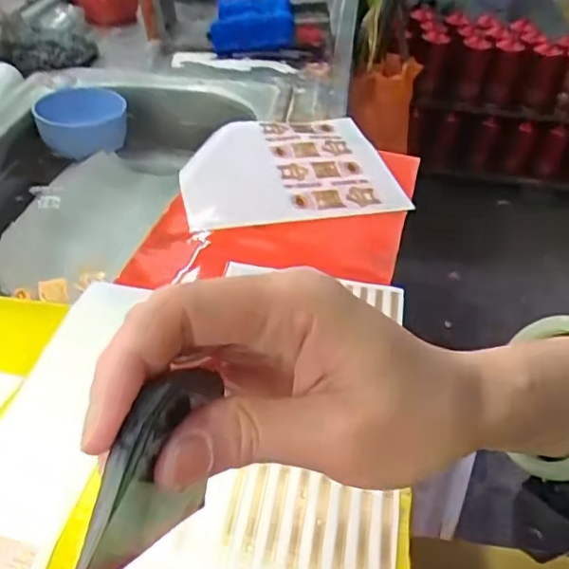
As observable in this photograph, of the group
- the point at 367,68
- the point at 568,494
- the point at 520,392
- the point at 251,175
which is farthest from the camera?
the point at 367,68

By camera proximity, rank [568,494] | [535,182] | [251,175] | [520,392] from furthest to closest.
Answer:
[535,182] > [251,175] > [568,494] > [520,392]

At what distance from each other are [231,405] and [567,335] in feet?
0.608

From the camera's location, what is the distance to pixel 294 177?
60.8 cm

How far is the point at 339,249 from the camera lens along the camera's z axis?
1.722 ft

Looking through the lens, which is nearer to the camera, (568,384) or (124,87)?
(568,384)

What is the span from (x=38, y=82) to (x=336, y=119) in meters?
0.417

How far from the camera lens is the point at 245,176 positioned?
1.951ft

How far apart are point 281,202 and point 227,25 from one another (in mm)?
439

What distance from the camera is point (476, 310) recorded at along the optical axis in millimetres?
1662

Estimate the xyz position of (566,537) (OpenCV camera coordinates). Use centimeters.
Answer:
(13.0, 11.6, 27.1)

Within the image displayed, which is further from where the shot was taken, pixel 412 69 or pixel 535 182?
pixel 535 182

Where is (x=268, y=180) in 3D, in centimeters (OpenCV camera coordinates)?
(-1.6, -10.5, 59.7)

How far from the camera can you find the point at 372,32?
947 millimetres

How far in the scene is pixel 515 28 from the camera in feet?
7.296

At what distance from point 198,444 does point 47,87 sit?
77.0 centimetres

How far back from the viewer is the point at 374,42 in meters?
0.955

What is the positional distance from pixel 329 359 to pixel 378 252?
1.144ft

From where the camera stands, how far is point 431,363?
19.6cm

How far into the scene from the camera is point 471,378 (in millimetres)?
209

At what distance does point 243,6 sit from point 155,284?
57.2 cm

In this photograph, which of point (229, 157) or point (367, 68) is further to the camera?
point (367, 68)

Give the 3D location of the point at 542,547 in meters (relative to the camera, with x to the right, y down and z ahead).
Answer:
(0.121, 0.123, 0.276)
